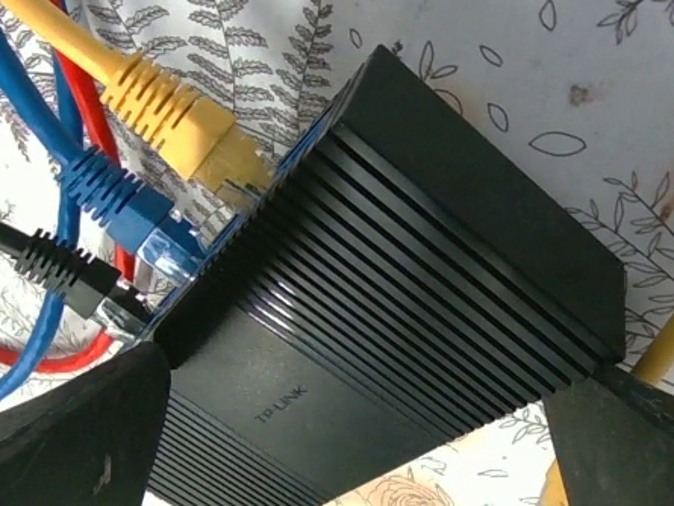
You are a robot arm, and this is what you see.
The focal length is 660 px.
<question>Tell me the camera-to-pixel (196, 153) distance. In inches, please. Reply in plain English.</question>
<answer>Somewhere near 5.0 in.</answer>
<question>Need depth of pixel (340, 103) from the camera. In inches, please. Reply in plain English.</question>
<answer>It's roughly 4.5 in from the lens.</answer>
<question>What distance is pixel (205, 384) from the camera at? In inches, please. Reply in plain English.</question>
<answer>Around 6.0 in.</answer>
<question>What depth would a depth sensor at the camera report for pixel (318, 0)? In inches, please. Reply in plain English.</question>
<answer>Somewhere near 5.5 in.</answer>
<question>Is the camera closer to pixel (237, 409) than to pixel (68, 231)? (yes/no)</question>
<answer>Yes.</answer>
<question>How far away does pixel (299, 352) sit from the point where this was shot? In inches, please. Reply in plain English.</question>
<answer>Somewhere near 5.3 in.</answer>
